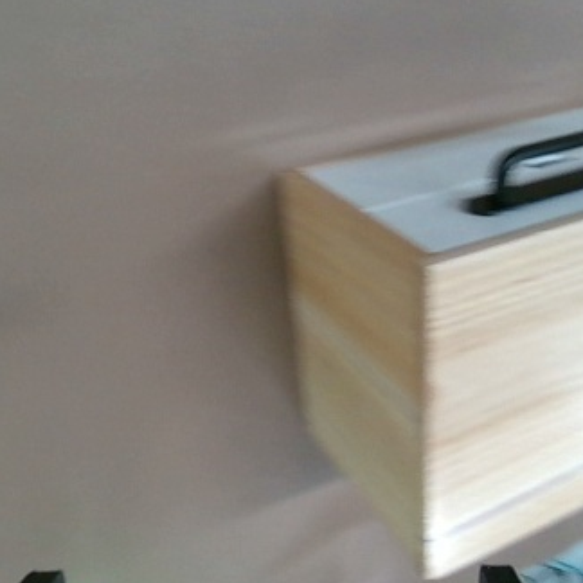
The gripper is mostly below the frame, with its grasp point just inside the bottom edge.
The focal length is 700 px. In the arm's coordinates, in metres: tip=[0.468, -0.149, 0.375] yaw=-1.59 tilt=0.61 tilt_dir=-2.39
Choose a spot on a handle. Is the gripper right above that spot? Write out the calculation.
Handle: pixel (580, 162)
Spot straight below the gripper: (49, 162)
Gap right in the picture: about 0.337 m
Gap up in the picture: about -0.015 m
Picture right, in the arm's axes = (cos(yaw), sin(yaw)) = (cos(-1.59), sin(-1.59)) = (-0.019, -1.000)
Picture up, in the arm's axes = (-sin(yaw), cos(yaw)) = (1.000, -0.019)
Move = gap right * picture right + gap up * picture up = 0.337 * (-0.019, -1.000) + (-0.015) * (1.000, -0.019) = (-0.021, -0.337) m
Target = tip + move = (0.468, -0.149) + (-0.021, -0.337) = (0.447, -0.486) m
Length of the move = sqrt((-0.021)^2 + (-0.337)^2) = 0.338 m
Lined up (within 0.02 m)? 0.338 >= 0.02, so no
